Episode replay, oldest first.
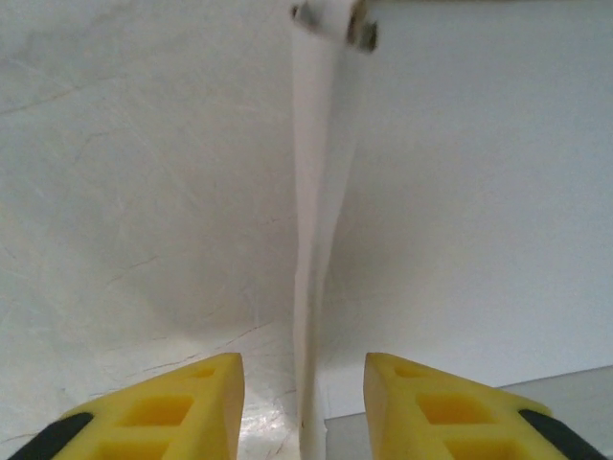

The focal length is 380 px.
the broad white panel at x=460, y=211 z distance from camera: 13.6cm
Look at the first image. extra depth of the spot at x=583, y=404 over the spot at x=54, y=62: 4.1cm
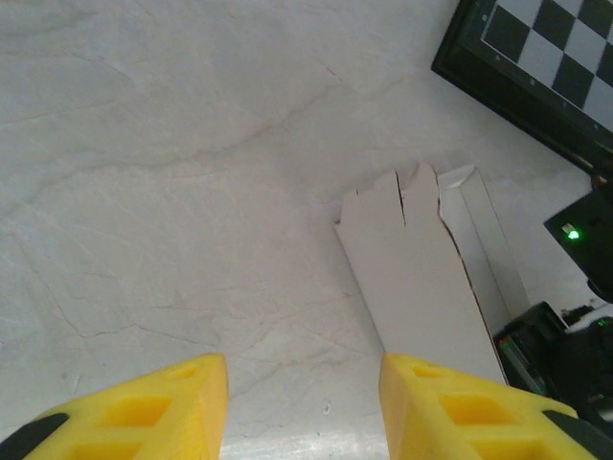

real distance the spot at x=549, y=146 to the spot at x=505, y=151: 5.4cm
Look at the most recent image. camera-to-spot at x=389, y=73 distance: 33.9cm
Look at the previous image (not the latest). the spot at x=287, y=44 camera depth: 12.1cm
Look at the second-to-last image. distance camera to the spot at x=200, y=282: 12.1cm
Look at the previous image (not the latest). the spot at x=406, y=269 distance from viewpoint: 13.4cm
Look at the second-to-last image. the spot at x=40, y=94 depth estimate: 11.0cm
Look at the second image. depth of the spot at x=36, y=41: 26.7cm
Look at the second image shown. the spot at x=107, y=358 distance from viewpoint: 26.3cm
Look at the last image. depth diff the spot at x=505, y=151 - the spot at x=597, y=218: 15.8cm
